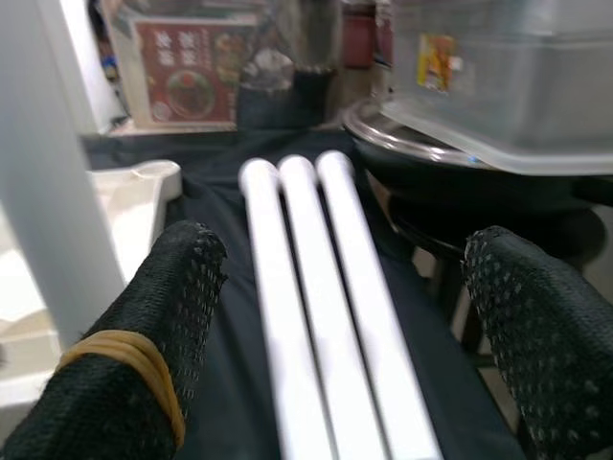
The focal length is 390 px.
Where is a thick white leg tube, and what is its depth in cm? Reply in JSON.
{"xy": [407, 425], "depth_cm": 22.6}
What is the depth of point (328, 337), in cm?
28.2
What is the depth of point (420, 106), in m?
0.495
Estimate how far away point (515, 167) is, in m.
0.341
